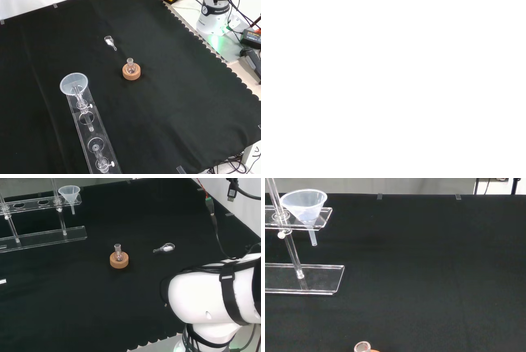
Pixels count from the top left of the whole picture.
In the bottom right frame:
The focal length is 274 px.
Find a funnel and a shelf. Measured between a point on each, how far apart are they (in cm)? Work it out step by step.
Funnel: at (303, 204), depth: about 57.7 cm
Shelf: at (296, 223), depth: about 55.6 cm
Offset across the image: about 4.5 cm
Depth offset = 57.7 - 55.6 = 2.1 cm
Straight-line distance = sqrt(offset across the image^2 + depth offset^2) = sqrt(4.5^2 + 2.1^2) = 5.0 cm
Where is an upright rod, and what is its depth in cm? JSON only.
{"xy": [283, 226], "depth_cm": 55.2}
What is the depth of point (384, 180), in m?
1.40
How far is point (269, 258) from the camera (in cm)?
75.6
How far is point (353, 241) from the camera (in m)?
0.82
